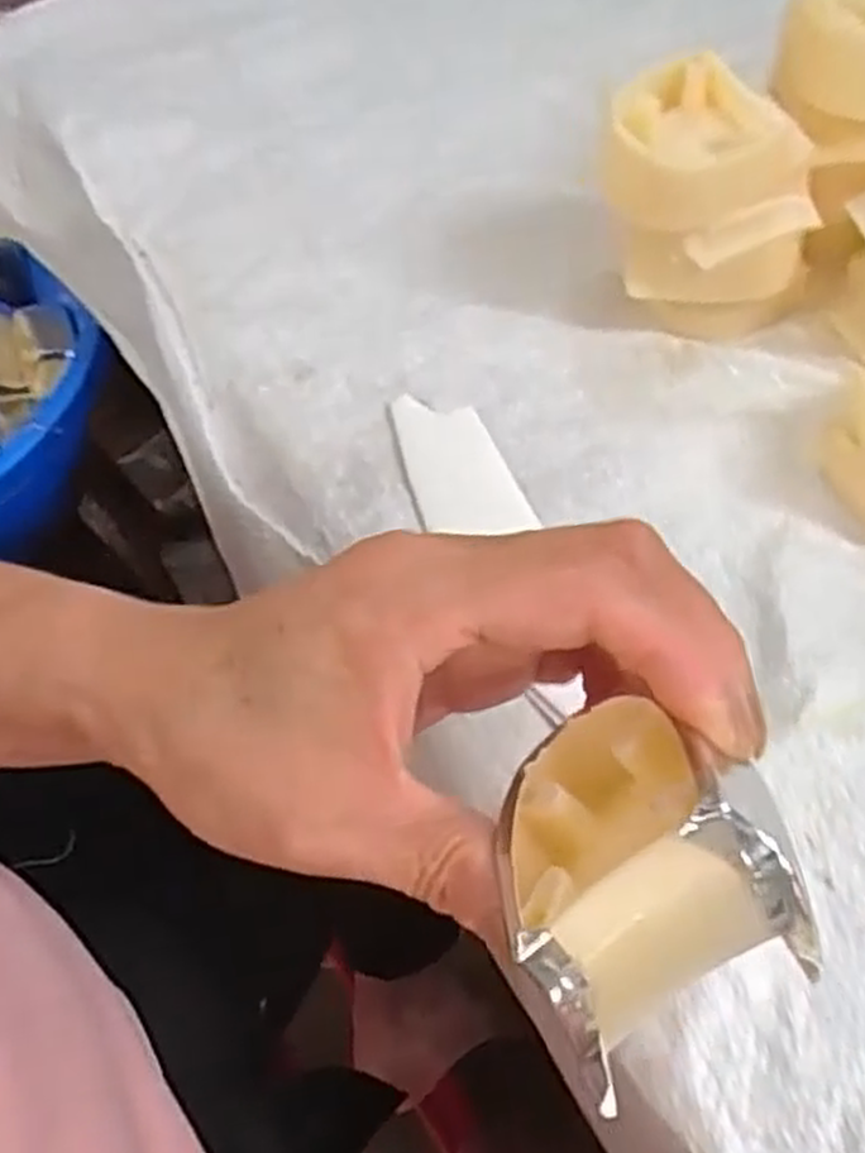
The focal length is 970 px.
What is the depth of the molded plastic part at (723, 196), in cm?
32.6
